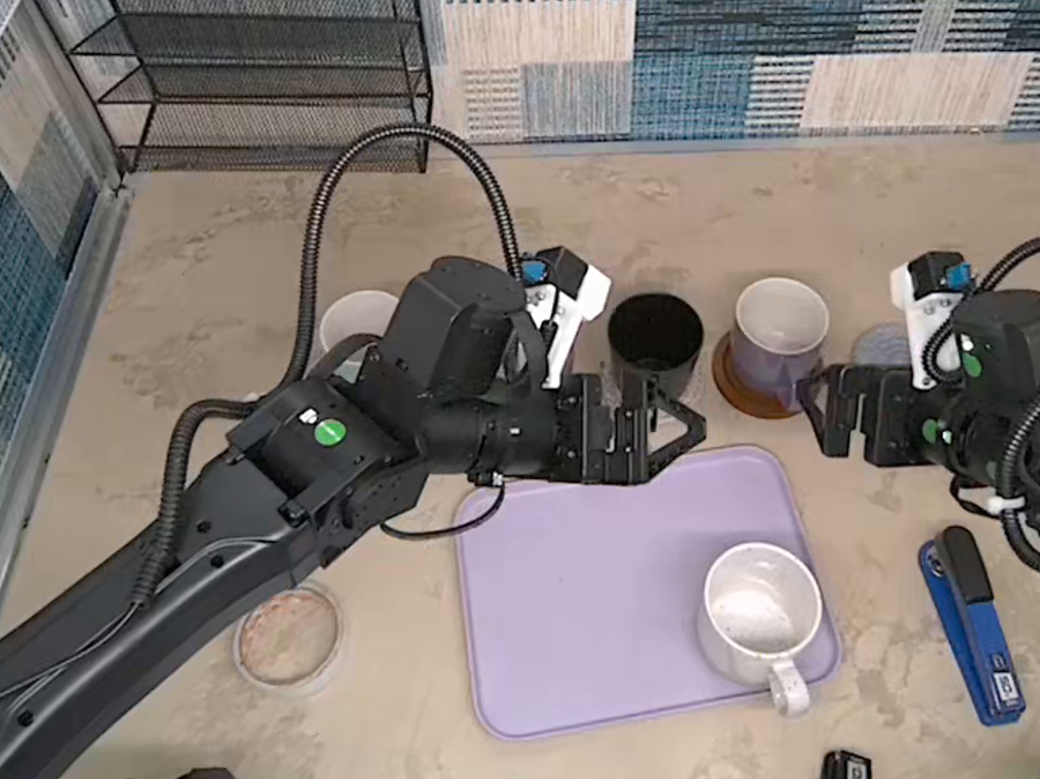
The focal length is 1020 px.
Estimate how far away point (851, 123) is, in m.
1.26
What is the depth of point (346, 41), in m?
1.15
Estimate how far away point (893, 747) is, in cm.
81.6
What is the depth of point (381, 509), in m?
0.52
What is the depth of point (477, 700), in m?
0.82
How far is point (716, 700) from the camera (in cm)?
83.6
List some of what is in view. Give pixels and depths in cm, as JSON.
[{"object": "white speckled mug", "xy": [762, 601], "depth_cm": 86.6}, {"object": "black mug", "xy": [644, 321], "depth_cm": 94.2}, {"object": "blue black stapler", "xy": [962, 590], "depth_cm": 84.8}, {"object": "clear glass petri dish", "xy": [292, 647], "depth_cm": 86.4}, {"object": "black wire shelf rack", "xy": [218, 18], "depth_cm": 111.4}]
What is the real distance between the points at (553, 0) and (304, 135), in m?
0.36
